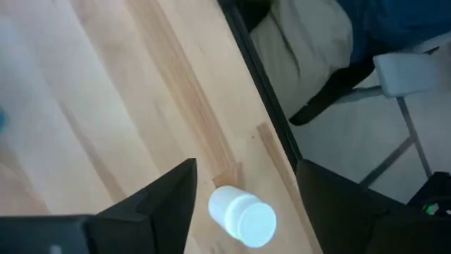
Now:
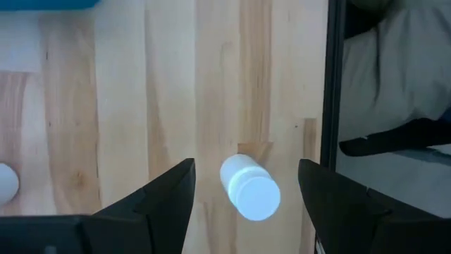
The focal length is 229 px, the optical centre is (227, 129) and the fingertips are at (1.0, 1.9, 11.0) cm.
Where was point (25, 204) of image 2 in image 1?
out of view
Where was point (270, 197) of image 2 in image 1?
[268, 217]
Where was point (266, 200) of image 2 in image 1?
[265, 222]
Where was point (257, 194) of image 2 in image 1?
[255, 221]
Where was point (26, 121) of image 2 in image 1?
out of view
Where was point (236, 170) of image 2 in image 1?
[225, 208]
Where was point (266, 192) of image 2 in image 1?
[263, 216]
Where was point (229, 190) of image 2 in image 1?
[229, 229]
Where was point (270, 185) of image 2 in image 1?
[264, 208]
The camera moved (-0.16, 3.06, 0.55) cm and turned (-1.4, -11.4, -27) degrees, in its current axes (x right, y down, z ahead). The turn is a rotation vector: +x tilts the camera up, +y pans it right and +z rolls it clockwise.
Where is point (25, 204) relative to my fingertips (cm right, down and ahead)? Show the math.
Match in image 1: out of view, so can't triangulate
Depth ≈ 20.4 cm
Right of the camera ≈ -18.3 cm
Down from the camera ≈ 6.8 cm
Offset = (right, down, depth) − fingertips = (-18.3, 6.8, 20.4) − (1.0, 1.9, 11.0) = (-19.3, 4.9, 9.4) cm
Between the fingers? no
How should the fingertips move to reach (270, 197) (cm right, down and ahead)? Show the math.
Match in image 1: (268, 217)
Lens distortion: small
Without the rotation = (268, 217) rotated by (1.4, 11.4, 27) degrees = (269, 234)
Parallax in y = 234 − 197 = 37 px
Pixels from centre = 234 − 129 = 105 px
Depth = (focal length × move down − pixels from centre × move ahead) ÷ parallax = (229 × 3.06 − 105 × 0.55) ÷ 37 = (700.74 − 57.75) ÷ 37 = 642.99 ÷ 37 = 17.4 cm
Right of the camera = (x − centre x) × depth ÷ focal length = (270 − 227) × 17.4 ÷ 229 = 3.3 cm
Down from the camera = (y − centre y) × depth ÷ focal length = (197 − 129) × 17.4 ÷ 229 = 5.2 cm
Offset = (right, down, depth) − fingertips = (3.3, 5.2, 17.4) − (1.0, 1.9, 11.0) = (2.3, 3.3, 6.4) cm
Between the fingers? no
